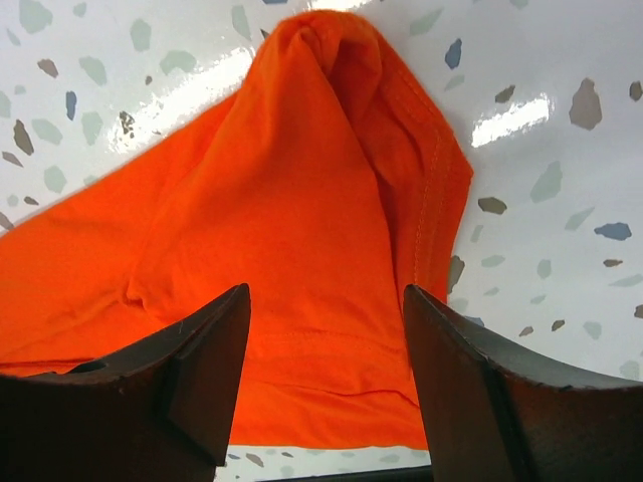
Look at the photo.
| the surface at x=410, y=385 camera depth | 247 mm |
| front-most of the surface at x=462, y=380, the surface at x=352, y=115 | the surface at x=462, y=380 |
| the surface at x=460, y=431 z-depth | 86 mm |
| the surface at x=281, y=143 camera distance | 171 mm |
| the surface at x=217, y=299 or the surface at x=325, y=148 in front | the surface at x=217, y=299 |
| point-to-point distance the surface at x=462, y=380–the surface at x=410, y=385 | 175 mm |
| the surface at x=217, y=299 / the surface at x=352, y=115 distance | 101 mm |
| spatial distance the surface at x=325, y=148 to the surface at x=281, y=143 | 20 mm |
